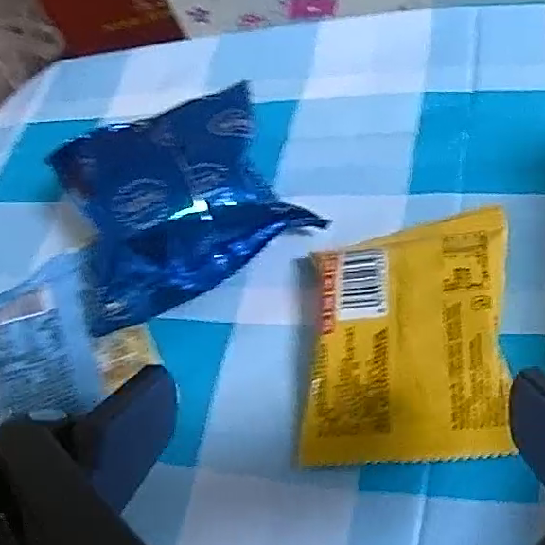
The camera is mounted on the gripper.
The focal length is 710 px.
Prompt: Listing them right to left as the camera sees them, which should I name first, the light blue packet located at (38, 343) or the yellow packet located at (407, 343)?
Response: the yellow packet

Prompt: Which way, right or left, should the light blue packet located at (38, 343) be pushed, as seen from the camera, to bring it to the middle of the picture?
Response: right

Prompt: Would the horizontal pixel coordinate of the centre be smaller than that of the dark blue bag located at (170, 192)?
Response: no

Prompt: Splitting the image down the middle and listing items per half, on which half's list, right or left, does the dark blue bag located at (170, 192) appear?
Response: left

